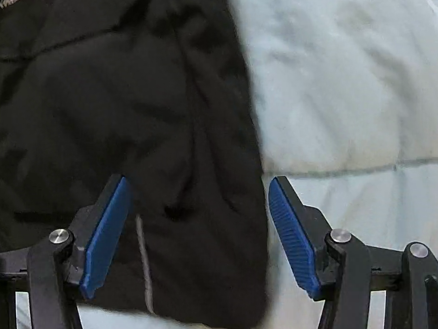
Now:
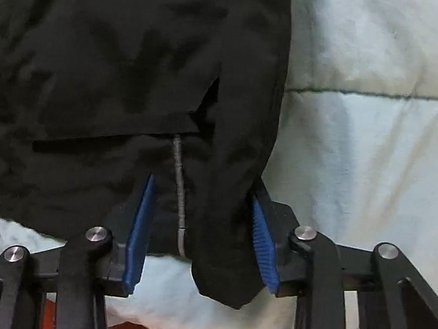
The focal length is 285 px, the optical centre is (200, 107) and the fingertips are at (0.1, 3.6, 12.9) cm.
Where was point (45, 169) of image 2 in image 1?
[27, 236]
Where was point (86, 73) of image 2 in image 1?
[56, 156]
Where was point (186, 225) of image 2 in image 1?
[152, 287]
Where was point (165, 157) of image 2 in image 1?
[130, 232]
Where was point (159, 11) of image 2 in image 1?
[120, 107]
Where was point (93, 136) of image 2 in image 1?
[69, 211]
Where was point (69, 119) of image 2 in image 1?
[45, 196]
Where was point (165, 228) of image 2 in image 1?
[135, 290]
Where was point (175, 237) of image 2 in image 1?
[143, 297]
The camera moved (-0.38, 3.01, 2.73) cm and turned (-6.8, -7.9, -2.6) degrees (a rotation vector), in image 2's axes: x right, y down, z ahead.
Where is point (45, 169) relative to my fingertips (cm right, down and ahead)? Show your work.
In image 1: (27, 236)
Lens distortion: too large to triangulate
Estimated depth ≈ 18.4 cm
Right of the camera ≈ -11.5 cm
Down from the camera ≈ 4.6 cm
Offset = (right, down, depth) − fingertips = (-11.5, 4.6, 18.4) − (0.1, 3.6, 12.9) = (-11.6, 1.0, 5.5) cm
If I closed now, would that point be between the fingertips? no
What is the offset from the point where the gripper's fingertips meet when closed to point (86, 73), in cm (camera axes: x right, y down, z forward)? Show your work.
In image 1: (56, 156)
Lens distortion: too large to triangulate
Estimated depth ≈ 16.7 cm
Right of the camera ≈ -7.2 cm
Down from the camera ≈ -2.1 cm
Offset = (right, down, depth) − fingertips = (-7.2, -2.1, 16.7) − (0.1, 3.6, 12.9) = (-7.3, -5.7, 3.8) cm
If I closed now, would that point be between the fingertips? no
